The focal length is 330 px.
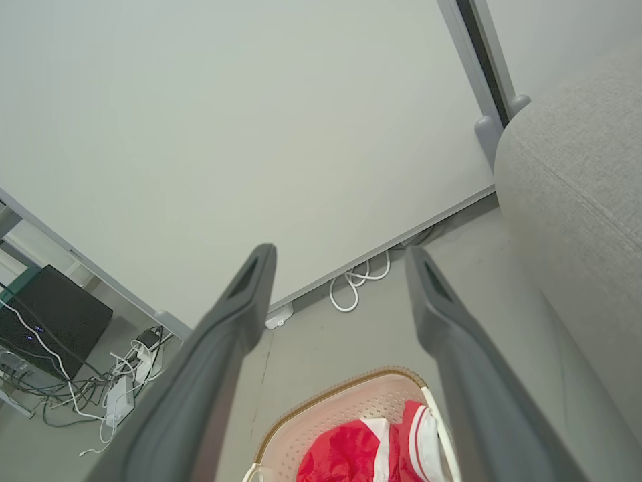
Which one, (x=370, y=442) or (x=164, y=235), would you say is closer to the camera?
(x=370, y=442)

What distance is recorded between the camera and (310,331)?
87.9cm

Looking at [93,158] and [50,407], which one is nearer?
[93,158]

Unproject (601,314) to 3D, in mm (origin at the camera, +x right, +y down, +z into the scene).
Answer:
(225, 59, 243)

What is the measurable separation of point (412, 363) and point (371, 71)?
56.5 cm

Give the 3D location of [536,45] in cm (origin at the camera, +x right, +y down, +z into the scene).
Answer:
(40.6, -37.1, 57.6)

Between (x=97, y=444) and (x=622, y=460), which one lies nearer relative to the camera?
(x=622, y=460)

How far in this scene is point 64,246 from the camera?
80.3cm

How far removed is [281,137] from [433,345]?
0.65m

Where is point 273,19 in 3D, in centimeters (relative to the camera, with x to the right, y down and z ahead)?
(-8.2, -38.4, 56.4)

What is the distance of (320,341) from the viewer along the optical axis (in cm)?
82.7

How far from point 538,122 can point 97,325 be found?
7.695 feet

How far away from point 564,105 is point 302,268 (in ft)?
2.15

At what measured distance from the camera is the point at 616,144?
0.25m

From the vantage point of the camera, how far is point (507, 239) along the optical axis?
2.308ft

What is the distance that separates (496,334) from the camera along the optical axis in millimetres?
568

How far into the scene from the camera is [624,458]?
356mm

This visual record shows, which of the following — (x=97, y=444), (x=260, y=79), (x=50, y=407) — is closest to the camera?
(x=260, y=79)

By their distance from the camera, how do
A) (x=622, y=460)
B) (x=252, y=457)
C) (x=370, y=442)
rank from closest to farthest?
1. (x=622, y=460)
2. (x=370, y=442)
3. (x=252, y=457)

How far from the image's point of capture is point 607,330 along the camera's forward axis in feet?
0.79

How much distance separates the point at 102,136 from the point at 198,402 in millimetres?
778

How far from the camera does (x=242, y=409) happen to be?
2.685 ft

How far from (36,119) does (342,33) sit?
24.23 inches
